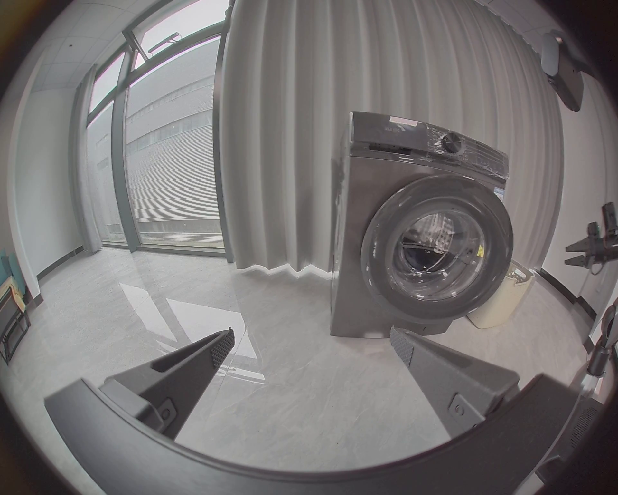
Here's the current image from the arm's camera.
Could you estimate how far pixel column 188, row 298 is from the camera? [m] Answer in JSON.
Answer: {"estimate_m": 0.872}
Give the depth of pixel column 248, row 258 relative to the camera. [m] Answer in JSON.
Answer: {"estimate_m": 1.167}
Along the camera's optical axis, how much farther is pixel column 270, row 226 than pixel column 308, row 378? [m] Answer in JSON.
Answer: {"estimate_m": 0.531}
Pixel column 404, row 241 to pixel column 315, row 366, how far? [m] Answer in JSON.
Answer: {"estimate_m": 0.570}
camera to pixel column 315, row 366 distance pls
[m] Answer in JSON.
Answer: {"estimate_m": 0.564}
